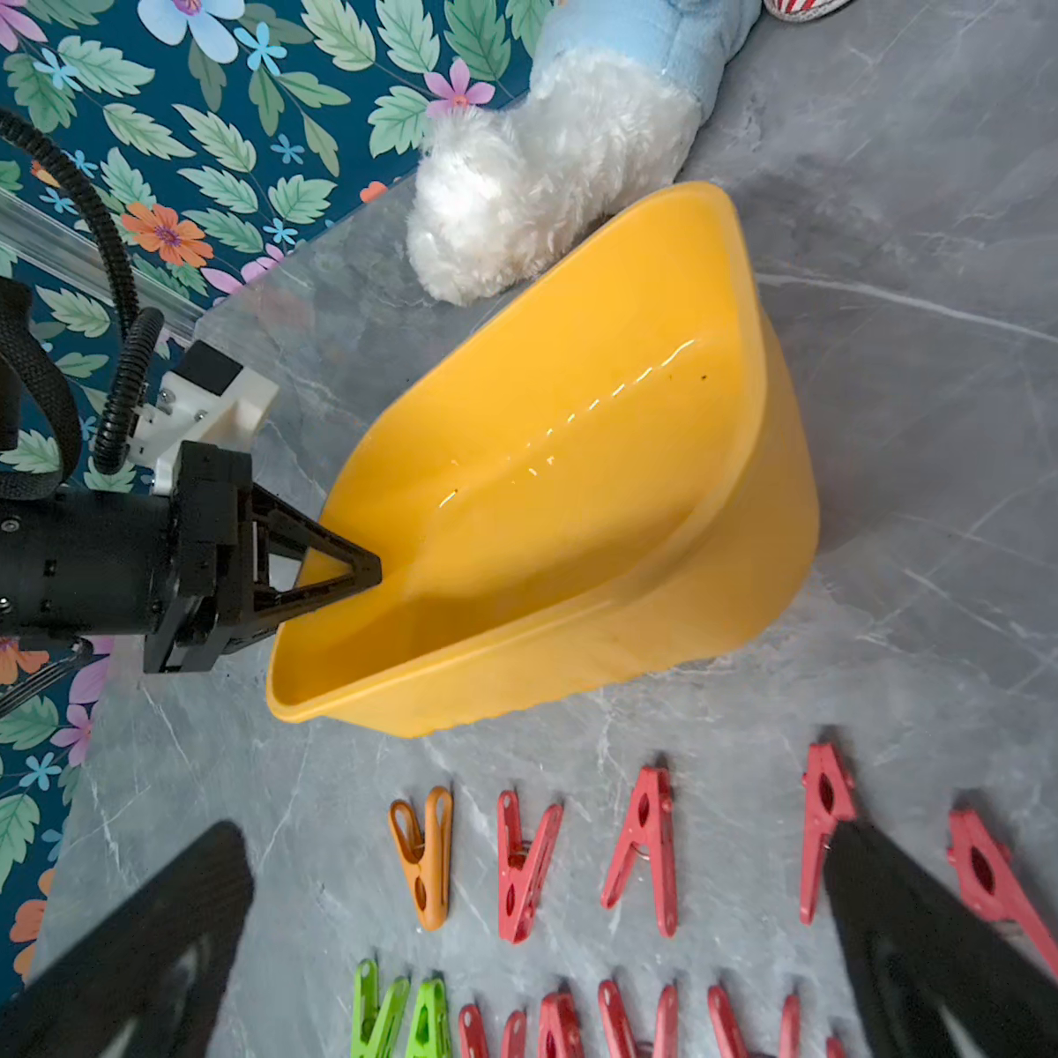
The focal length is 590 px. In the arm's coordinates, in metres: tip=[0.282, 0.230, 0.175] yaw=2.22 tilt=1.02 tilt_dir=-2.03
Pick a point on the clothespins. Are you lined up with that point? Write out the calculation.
Clothespins: at (652, 806)
Spot straight below the gripper: (789, 819)
Error right in the image ≈ -0.050 m
Error up in the image ≈ 0.004 m
Image right, in the arm's axes = (cos(yaw), sin(yaw)) = (cos(2.22), sin(2.22)) = (-0.605, 0.797)
Image up, in the arm's axes = (-sin(yaw), cos(yaw)) = (-0.797, -0.605)
Move = error right · image right + error up · image up = -0.050 · (-0.605, 0.797) + 0.004 · (-0.797, -0.605) = (0.027, -0.042) m
Target = tip + move = (0.282, 0.230) + (0.027, -0.042) = (0.309, 0.188) m
Distance to move = √(0.027² + (-0.042)²) = 0.050 m
Lined up (within 0.02 m)? 0.050 ≥ 0.02, so no
